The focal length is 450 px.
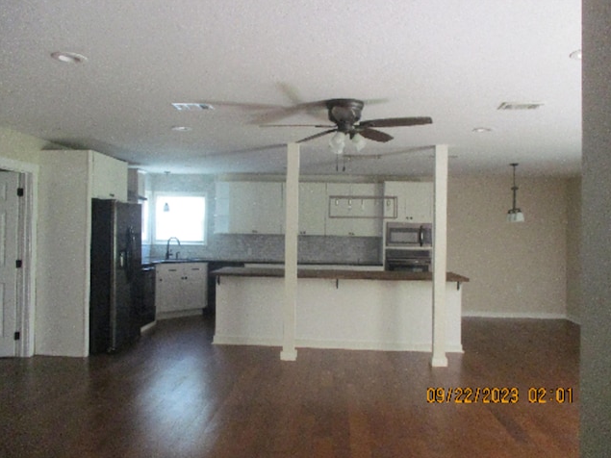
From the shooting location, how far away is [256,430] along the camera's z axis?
10.4ft

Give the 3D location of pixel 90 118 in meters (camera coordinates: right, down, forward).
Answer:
(-1.91, -0.98, 4.02)

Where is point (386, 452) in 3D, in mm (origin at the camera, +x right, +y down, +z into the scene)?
(514, 1423, 2876)

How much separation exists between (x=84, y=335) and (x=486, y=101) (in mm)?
4619

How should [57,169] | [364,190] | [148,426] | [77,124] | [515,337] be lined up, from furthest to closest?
1. [364,190]
2. [515,337]
3. [57,169]
4. [77,124]
5. [148,426]

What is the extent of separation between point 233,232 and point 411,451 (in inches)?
211

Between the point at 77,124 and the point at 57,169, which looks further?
the point at 57,169

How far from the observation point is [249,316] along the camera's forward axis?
18.4 feet

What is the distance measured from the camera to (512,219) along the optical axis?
699 cm

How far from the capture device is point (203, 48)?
2.41 metres

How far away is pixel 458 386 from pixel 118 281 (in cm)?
380

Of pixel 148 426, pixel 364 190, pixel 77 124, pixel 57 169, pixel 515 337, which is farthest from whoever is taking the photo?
pixel 364 190

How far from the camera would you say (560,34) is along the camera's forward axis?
2.18m

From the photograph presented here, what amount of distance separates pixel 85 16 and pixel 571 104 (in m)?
3.22

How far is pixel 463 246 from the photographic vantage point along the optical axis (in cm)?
775

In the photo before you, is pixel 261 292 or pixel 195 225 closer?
pixel 261 292

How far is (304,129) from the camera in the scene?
4316mm

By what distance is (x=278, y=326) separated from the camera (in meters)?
5.59

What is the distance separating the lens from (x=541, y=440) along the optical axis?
10.1 feet

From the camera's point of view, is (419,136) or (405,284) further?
(405,284)

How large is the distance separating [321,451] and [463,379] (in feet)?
6.69

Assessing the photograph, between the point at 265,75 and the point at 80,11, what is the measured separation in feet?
3.57

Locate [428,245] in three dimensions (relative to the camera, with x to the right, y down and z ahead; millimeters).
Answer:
(1978, 270, 7260)
